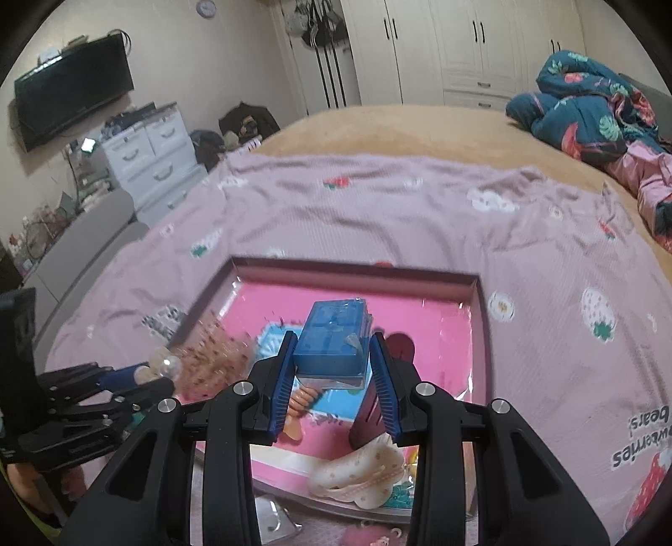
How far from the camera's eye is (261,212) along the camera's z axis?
442 mm

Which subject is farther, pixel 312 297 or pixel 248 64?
pixel 248 64

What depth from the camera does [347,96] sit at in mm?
2557

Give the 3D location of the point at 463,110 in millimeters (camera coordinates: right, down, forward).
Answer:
(700, -891, 1050)

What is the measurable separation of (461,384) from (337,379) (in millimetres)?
151

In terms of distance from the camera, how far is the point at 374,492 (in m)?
0.124

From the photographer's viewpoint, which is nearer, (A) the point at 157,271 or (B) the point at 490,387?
(B) the point at 490,387

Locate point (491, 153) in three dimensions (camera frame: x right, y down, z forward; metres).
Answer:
(0.443, -0.344, 0.567)

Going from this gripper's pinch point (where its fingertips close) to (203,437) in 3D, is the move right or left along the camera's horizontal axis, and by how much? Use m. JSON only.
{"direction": "left", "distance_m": 0.041}

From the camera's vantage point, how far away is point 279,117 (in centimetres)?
253.8

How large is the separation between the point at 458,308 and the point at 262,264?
0.236 metres

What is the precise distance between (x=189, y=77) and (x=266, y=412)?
90.56 inches

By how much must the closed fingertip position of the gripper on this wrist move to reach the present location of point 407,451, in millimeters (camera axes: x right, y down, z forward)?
(56, 100, 31)

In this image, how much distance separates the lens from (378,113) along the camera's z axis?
107.0 cm

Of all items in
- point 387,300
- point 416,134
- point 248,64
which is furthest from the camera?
point 248,64

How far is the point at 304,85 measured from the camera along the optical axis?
257.4 cm

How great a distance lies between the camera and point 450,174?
0.440 metres

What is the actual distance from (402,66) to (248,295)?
2.477 meters

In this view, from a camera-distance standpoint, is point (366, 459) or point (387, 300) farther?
point (387, 300)

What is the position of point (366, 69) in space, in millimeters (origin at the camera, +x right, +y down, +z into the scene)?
(302, -1928, 1821)

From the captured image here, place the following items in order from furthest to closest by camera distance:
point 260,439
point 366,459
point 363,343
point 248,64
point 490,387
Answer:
point 248,64 → point 490,387 → point 366,459 → point 363,343 → point 260,439

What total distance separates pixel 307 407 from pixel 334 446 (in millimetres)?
43

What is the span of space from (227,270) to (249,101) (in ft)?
8.311

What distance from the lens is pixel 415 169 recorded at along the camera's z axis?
1.534ft

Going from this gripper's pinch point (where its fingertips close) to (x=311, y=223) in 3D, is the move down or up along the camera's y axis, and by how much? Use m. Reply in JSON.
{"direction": "up", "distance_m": 0.117}

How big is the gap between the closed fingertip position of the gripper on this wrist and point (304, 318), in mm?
153

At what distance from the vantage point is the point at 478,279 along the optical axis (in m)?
0.233
